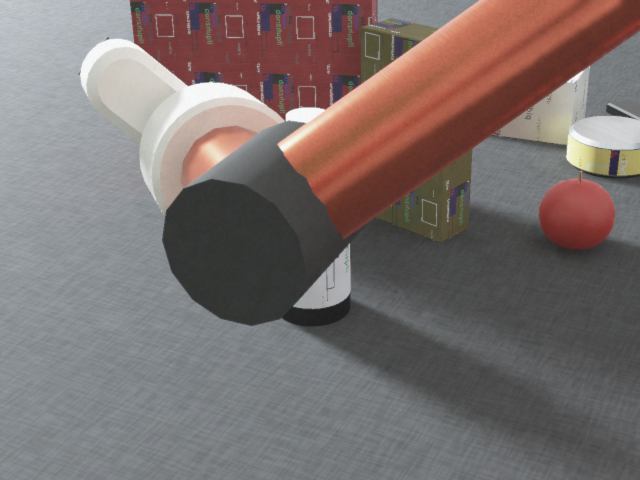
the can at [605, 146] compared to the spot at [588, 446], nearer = spot at [588, 446]
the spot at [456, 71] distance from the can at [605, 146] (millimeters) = 638
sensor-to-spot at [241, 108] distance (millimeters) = 430
